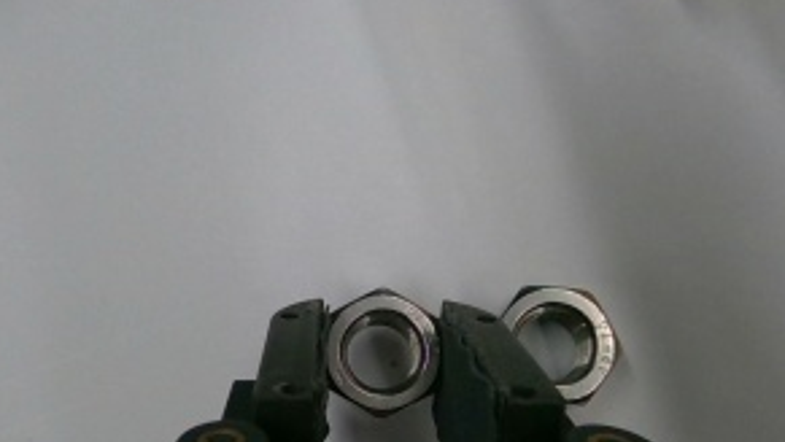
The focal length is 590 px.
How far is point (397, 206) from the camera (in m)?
0.128
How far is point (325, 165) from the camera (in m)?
0.132
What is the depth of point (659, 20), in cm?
12.8
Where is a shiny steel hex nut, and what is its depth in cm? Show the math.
Pixel: (381, 311)
Edge pixels: (357, 300), (409, 404)
Size in the image = √((409 − 357)² + (404 − 300)²) = 116 px
Real size ≈ 1.9 cm
Distance from the camera = focal length × real size / size in the image = 590 × 1.9 / 116 = 9.7 cm
